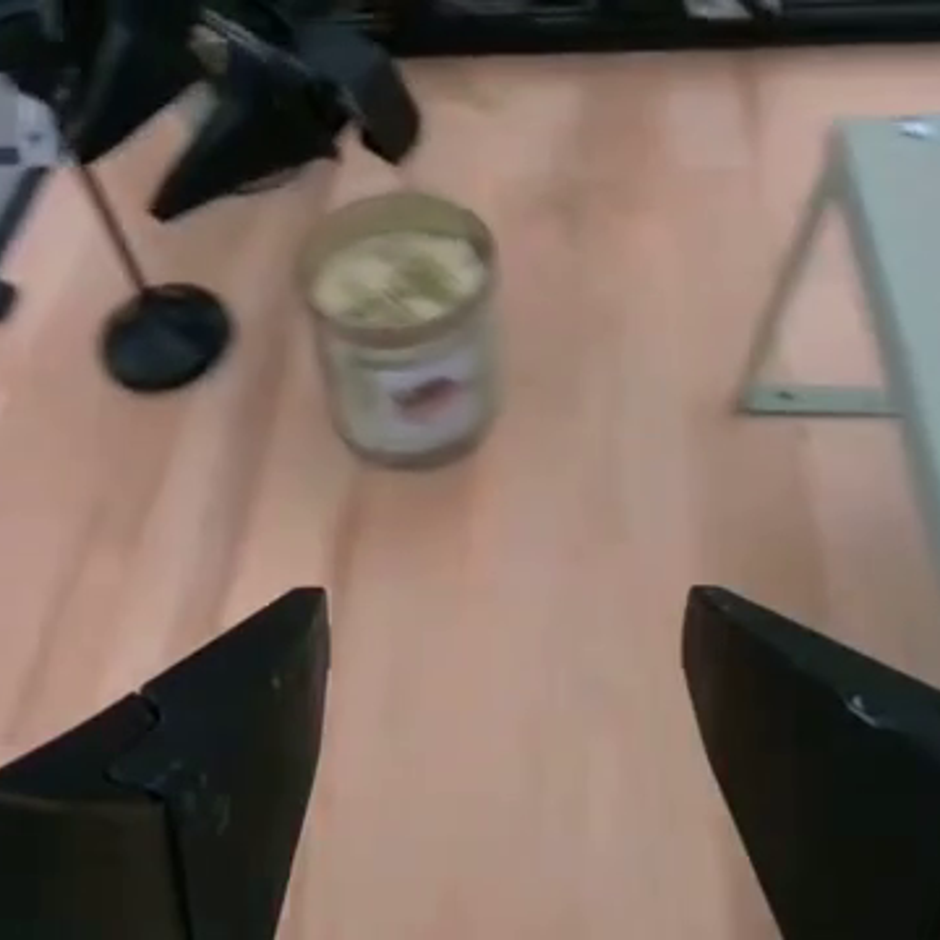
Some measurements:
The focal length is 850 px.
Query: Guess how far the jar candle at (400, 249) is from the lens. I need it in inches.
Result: It's roughly 13.2 inches from the lens.
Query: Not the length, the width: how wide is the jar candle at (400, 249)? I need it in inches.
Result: The jar candle at (400, 249): about 2.7 inches.
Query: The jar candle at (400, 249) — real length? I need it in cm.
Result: It measures roughly 11.2 centimetres.
